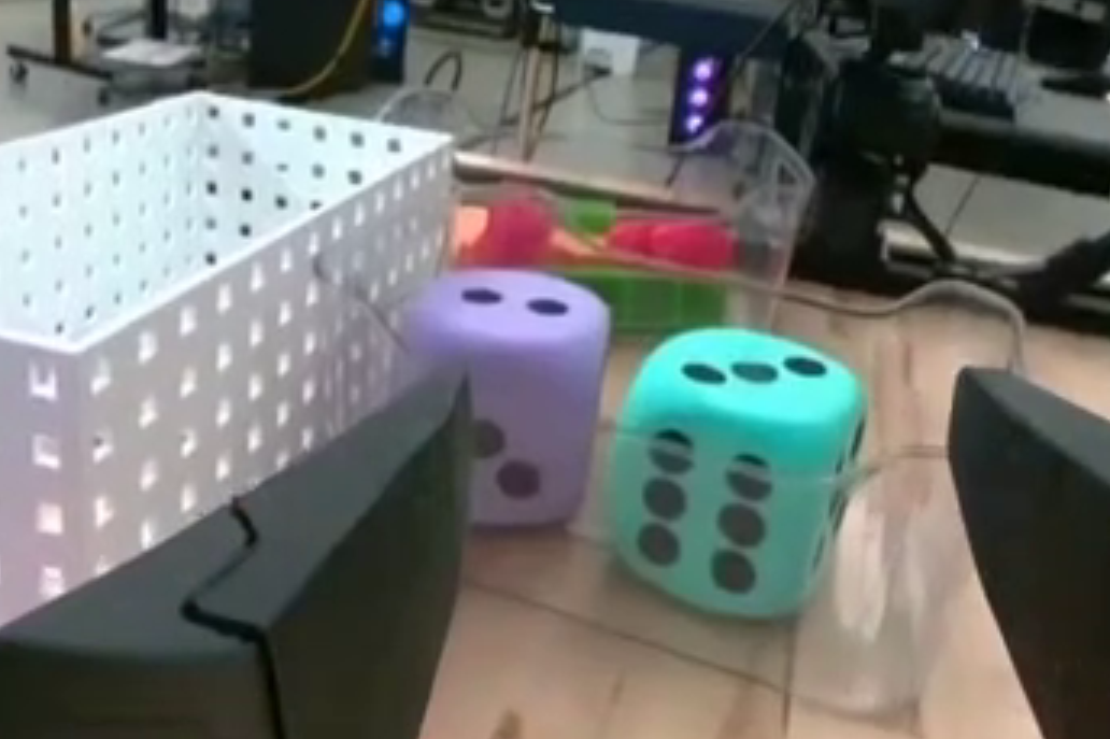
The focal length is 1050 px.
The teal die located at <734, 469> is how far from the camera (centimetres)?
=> Around 36.1 centimetres.
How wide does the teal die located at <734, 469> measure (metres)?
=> Around 0.084 metres.
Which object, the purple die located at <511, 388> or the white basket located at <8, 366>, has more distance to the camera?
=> The purple die.
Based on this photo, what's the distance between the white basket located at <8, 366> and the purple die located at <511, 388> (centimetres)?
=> Around 17.8 centimetres.
